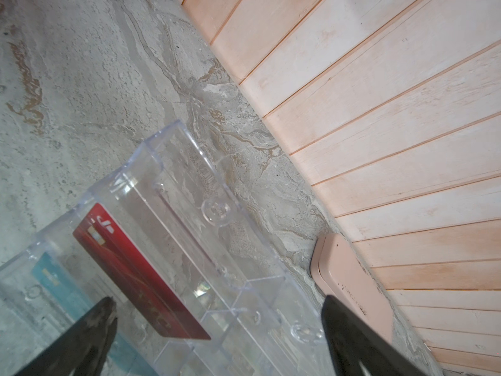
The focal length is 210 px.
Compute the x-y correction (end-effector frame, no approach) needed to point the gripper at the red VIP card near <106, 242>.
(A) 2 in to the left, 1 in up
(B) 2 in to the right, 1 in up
A
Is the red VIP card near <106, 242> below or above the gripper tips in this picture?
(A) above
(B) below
A
